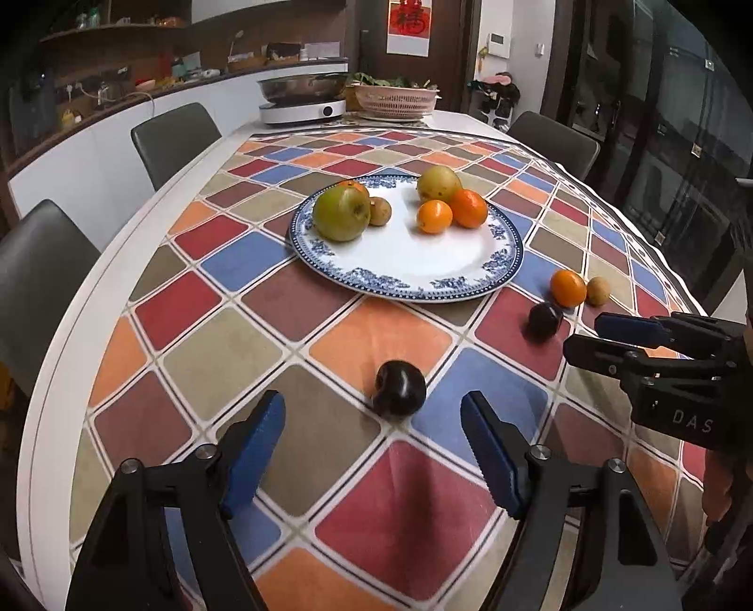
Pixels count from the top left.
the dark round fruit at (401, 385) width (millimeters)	26
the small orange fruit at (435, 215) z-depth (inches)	9.5
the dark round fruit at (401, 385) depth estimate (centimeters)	13.6
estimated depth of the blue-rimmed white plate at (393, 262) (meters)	0.226
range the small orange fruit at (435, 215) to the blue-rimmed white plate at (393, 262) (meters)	0.063
